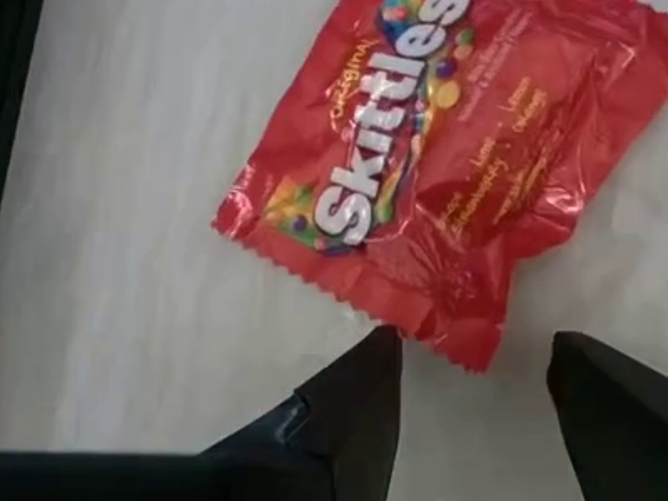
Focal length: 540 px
### In this image, is point 568,393 over 5cm away from the camera?
Yes

### Order point 274,448 and point 192,159 by distance to the camera: which is closest?
Point 274,448

### How much farther than point 647,416 is point 571,399 from the camera (centimeters)?
About 2.4cm

